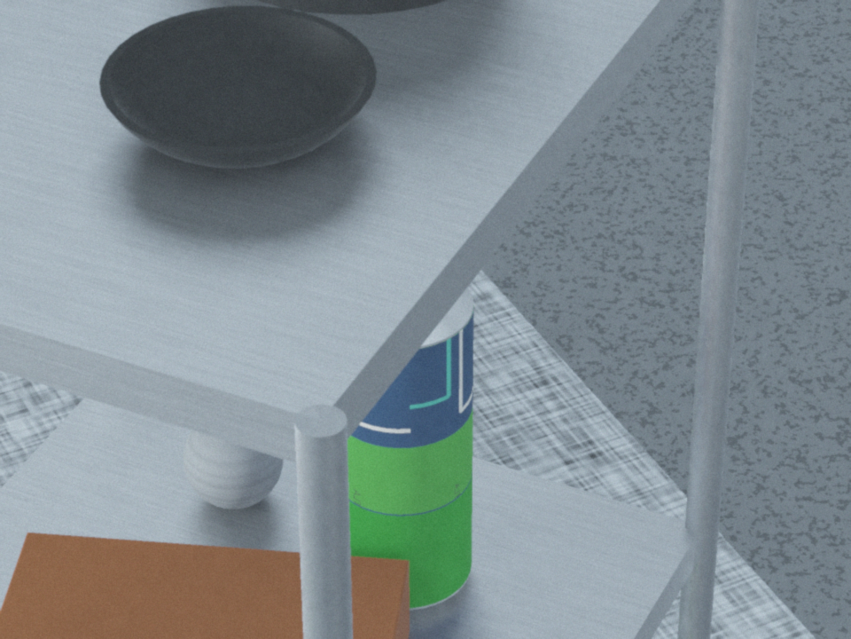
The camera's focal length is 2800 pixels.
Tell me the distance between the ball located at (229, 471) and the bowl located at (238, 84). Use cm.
28.9
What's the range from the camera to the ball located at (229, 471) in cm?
109.5
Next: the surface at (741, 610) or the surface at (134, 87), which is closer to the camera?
surface at (134, 87)
